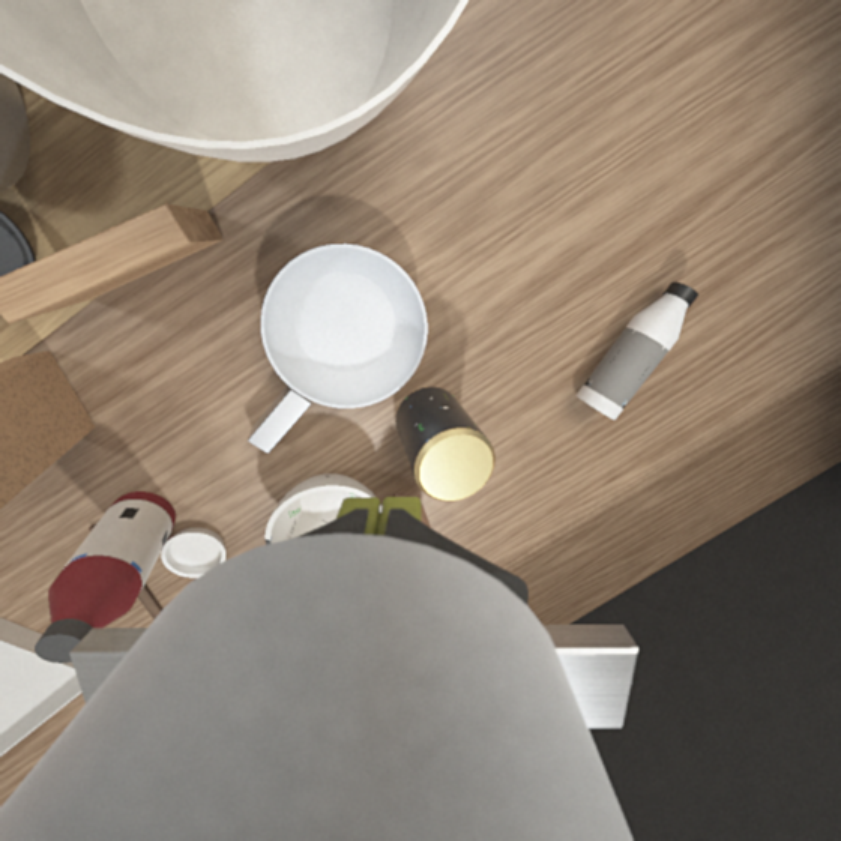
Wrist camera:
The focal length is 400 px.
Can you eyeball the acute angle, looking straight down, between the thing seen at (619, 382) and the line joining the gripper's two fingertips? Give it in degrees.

59

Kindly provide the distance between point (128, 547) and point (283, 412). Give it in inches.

6.8

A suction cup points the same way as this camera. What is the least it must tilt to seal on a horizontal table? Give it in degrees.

28

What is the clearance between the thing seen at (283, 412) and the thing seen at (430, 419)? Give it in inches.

3.5

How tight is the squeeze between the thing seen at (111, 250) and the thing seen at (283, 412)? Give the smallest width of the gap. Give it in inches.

5.1

